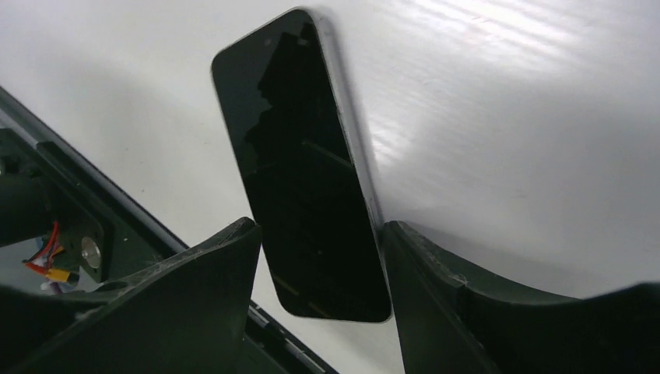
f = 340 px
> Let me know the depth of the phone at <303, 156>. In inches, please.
Approximately 6.3 inches.
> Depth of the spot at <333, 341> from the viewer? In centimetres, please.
The depth is 18.6 centimetres.
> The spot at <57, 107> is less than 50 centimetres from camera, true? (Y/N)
Y
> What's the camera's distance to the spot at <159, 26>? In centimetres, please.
Depth: 20.2 centimetres.
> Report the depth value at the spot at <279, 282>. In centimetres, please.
The spot at <279, 282> sits about 18.9 centimetres away.
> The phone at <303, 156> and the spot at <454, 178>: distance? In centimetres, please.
approx 6.8 centimetres
